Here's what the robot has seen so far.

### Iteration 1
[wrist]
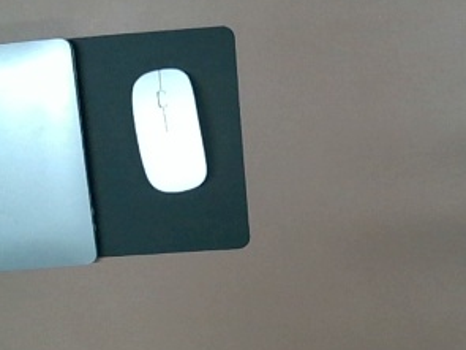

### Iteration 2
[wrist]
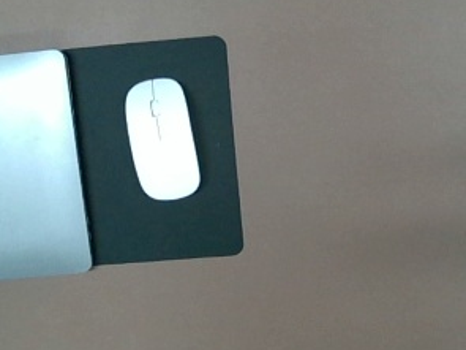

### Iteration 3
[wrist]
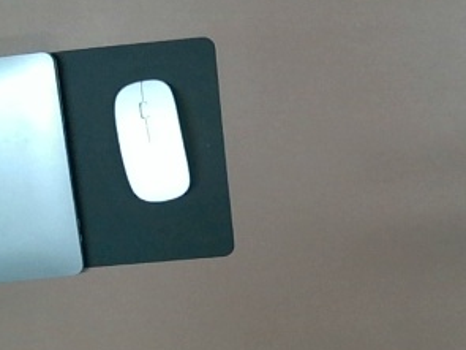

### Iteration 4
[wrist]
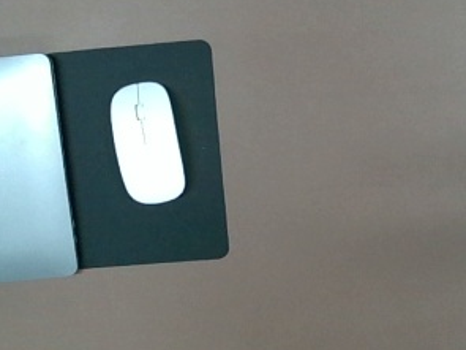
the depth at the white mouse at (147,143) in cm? Close to 56.9 centimetres.
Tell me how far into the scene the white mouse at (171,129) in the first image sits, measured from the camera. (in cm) About 56.0 centimetres.
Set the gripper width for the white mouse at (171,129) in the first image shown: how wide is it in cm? 5.8 centimetres or so.
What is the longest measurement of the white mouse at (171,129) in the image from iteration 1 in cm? around 11.5 centimetres
